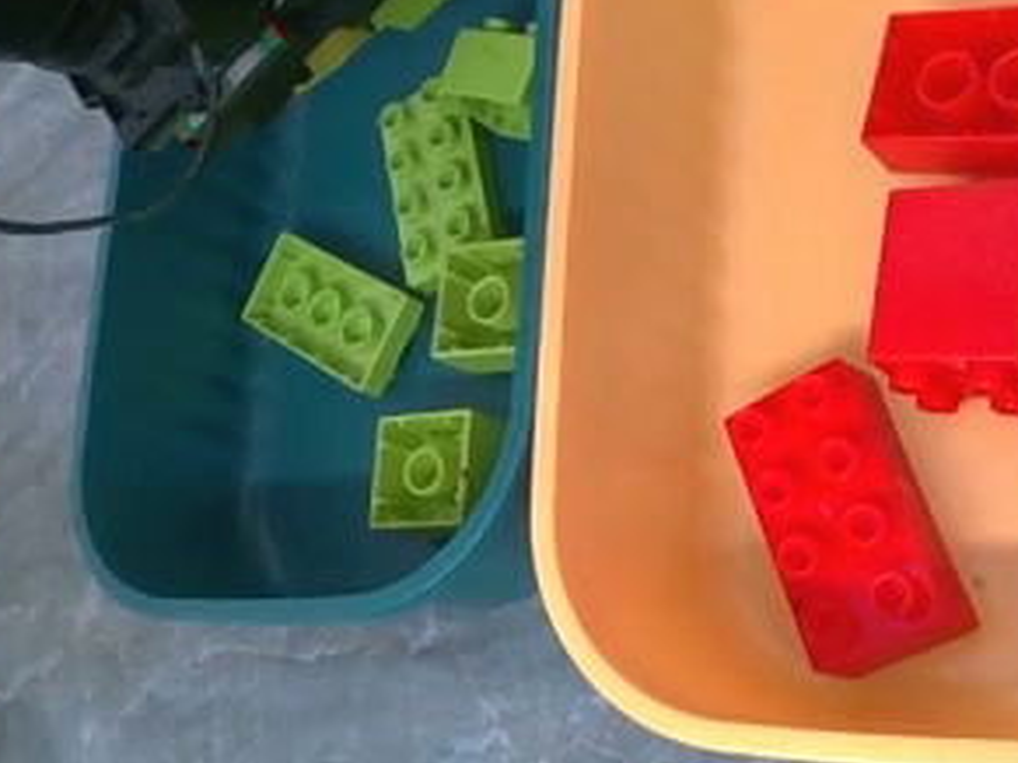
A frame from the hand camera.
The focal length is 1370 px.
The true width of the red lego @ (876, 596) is 33 millimetres.
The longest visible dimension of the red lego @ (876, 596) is 65 millimetres.
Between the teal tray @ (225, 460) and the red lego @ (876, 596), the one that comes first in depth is the red lego.
